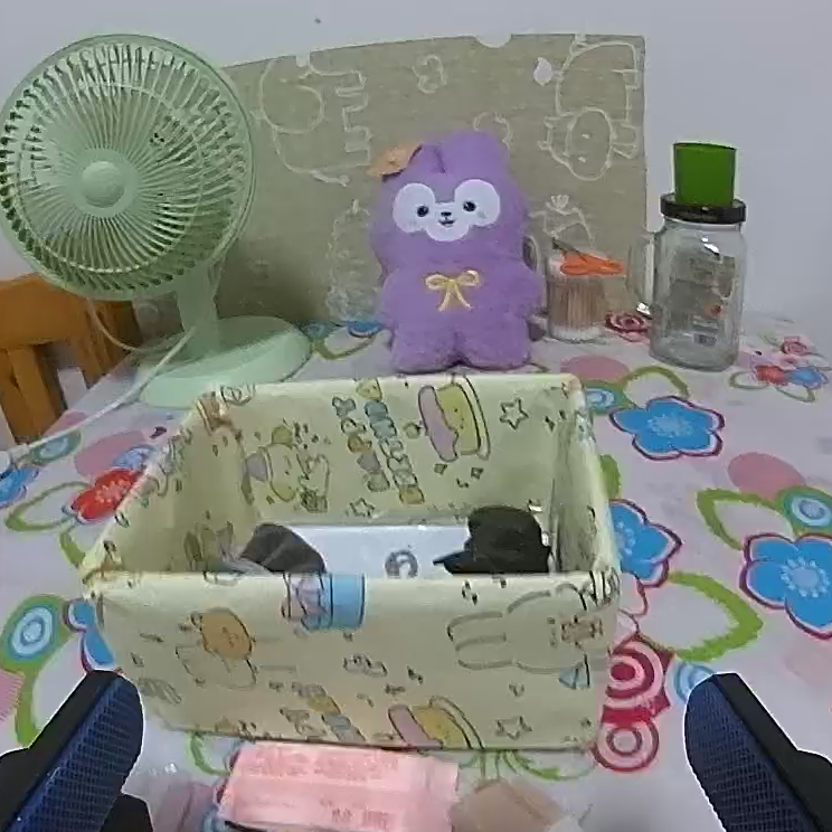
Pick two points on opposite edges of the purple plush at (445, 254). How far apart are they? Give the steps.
True size ≈ 12.2 cm
Edges: (381, 262), (522, 245)
Apparent size = √((522 - 381)² + (262 - 245)²) = 142 px
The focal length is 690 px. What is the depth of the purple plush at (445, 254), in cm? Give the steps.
Distance = focal length · true size / apparent size = 690 · 12.2 / 142 = 59.3 cm
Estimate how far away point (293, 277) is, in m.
0.696
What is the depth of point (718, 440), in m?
0.449
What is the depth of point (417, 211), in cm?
55.6
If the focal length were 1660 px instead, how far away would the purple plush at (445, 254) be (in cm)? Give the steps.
Distance = focal length · true size / apparent size = 1660 · 12.2 / 142 = 142.6 cm
